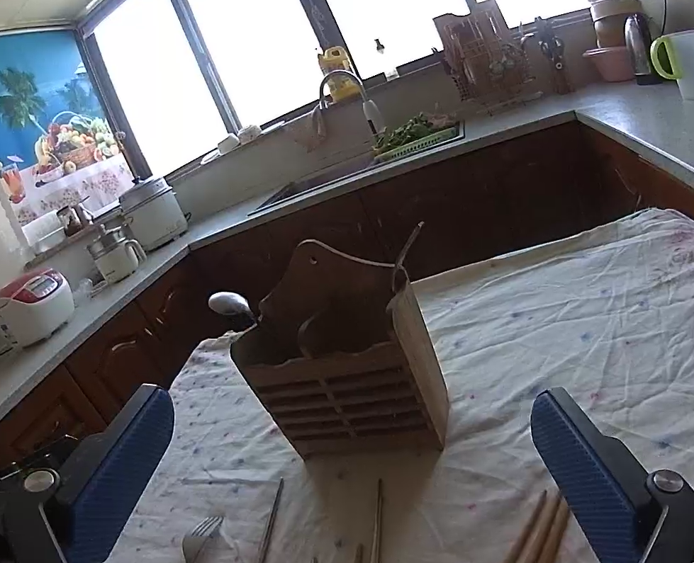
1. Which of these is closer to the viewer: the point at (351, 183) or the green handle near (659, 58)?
the green handle near (659, 58)
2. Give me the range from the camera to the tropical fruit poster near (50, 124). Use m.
roughly 1.76 meters
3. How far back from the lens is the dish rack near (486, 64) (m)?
roughly 1.37 meters
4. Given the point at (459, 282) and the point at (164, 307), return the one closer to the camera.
the point at (459, 282)
